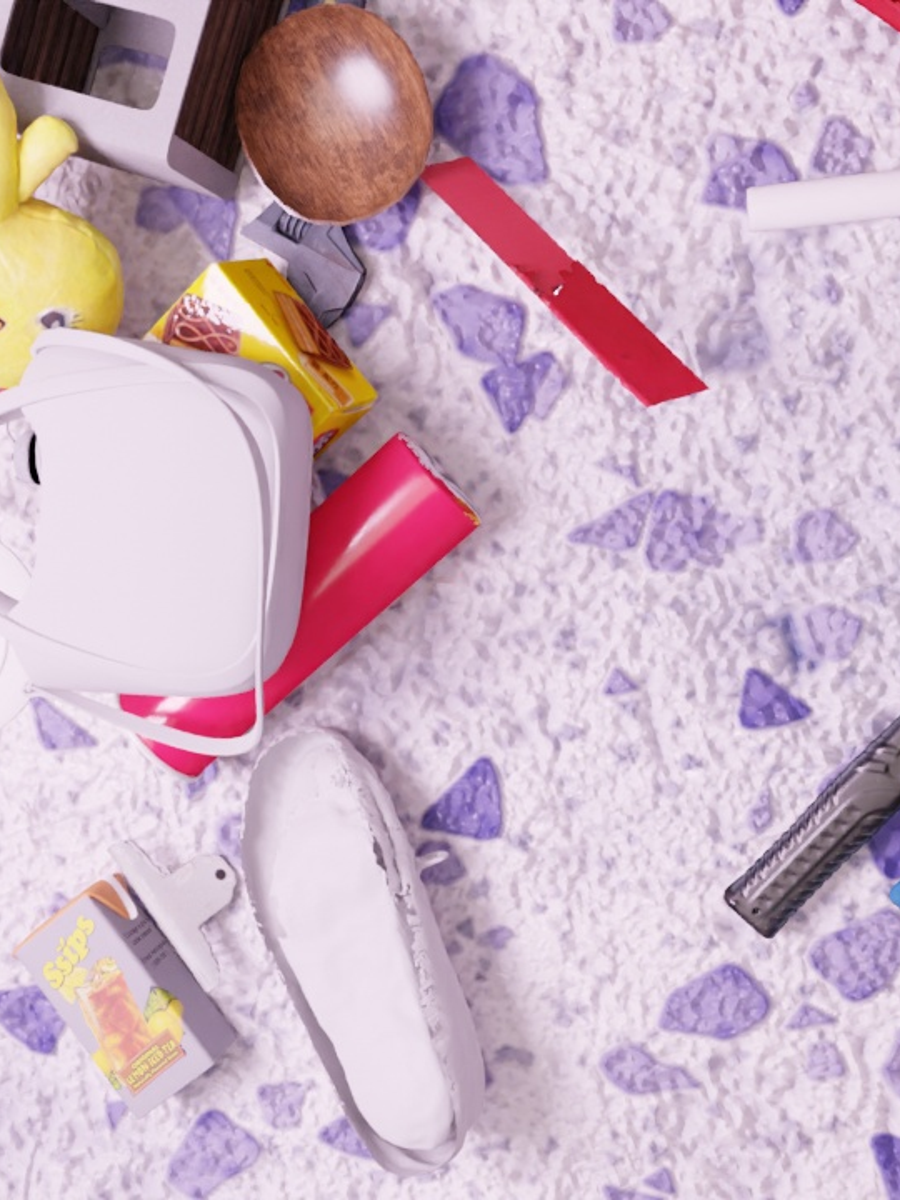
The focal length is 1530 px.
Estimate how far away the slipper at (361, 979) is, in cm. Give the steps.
Edges: (281, 736), (440, 1167)
Real size parallel to the image plane ≈ 25.4 cm
Size in the image = √((440 - 281)² + (1167 - 736)²) = 459 px
Distance = focal length × real size / size in the image = 1530 × 25.4 / 459 = 84.7 cm
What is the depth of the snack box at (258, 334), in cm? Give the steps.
Edges: (188, 286), (368, 411)
Real size parallel to the image plane ≈ 12.0 cm
Size in the image = √((368 - 188)² + (411 - 286)²) = 219 px
Distance = focal length × real size / size in the image = 1530 × 12.0 / 219 = 83.8 cm
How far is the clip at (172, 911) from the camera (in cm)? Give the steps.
Edges: (113, 845), (217, 989)
Real size parallel to the image plane ≈ 10.5 cm
Size in the image = √((217 - 113)² + (989 - 845)²) = 178 px
Distance = focal length × real size / size in the image = 1530 × 10.5 / 178 = 90.3 cm
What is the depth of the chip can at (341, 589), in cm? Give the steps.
Edges: (141, 742), (443, 475)
Real size parallel to the image plane ≈ 22.4 cm
Size in the image = √((443 - 141)² + (742 - 475)²) = 403 px
Distance = focal length × real size / size in the image = 1530 × 22.4 / 403 = 85.0 cm
